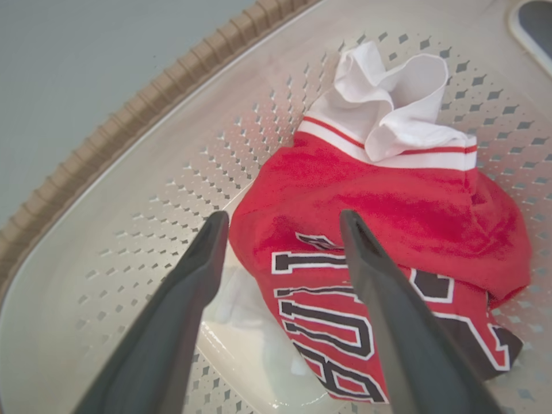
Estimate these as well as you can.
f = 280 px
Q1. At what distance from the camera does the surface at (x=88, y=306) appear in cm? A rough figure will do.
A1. roughly 16cm

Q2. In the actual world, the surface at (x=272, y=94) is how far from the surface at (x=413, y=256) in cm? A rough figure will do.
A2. roughly 13cm

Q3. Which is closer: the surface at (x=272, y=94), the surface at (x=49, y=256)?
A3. the surface at (x=49, y=256)

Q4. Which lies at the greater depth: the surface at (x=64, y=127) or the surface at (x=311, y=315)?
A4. the surface at (x=64, y=127)

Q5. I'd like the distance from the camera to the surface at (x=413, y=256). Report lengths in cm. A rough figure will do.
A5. roughly 15cm

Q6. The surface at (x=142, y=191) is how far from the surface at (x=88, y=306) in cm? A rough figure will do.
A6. roughly 7cm

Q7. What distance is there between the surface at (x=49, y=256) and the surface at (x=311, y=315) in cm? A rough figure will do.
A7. roughly 13cm

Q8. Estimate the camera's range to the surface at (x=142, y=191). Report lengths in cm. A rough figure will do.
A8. roughly 16cm

